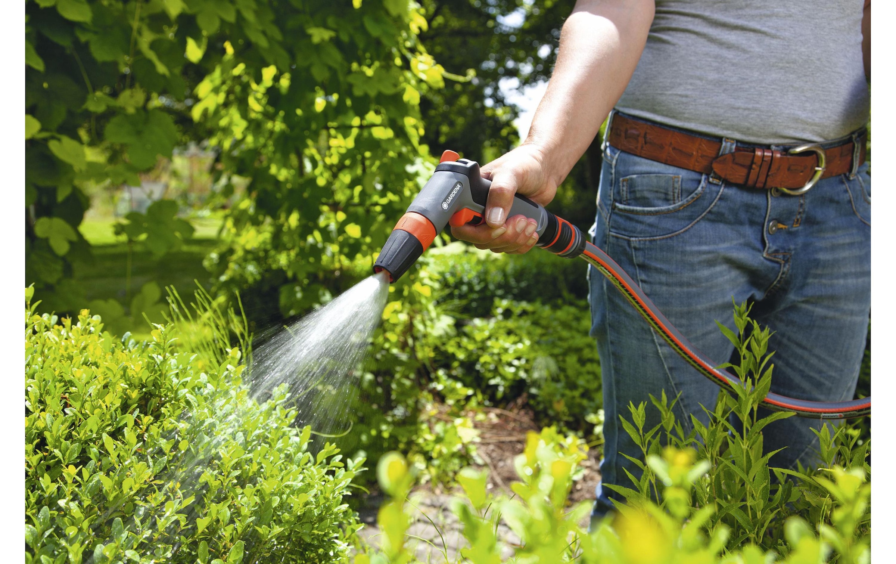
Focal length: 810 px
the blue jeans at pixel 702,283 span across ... 0.431 metres
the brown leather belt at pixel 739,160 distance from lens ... 1.155 metres
